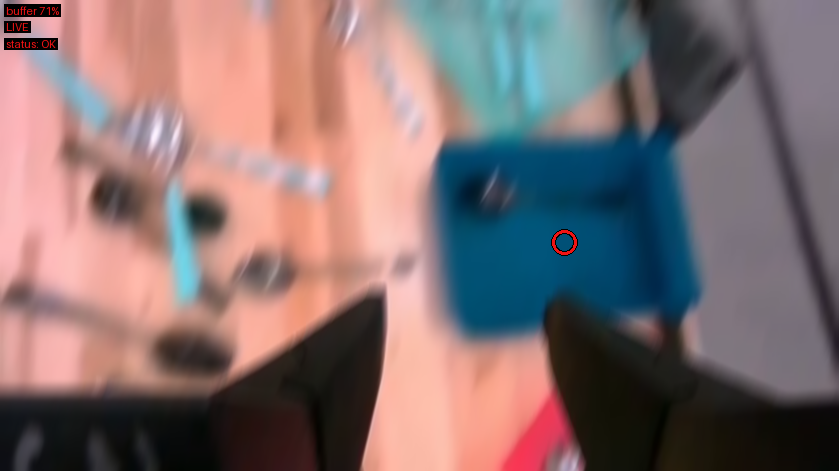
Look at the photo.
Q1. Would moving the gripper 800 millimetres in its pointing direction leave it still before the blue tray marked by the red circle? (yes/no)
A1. No

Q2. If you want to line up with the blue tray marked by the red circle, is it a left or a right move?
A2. Right

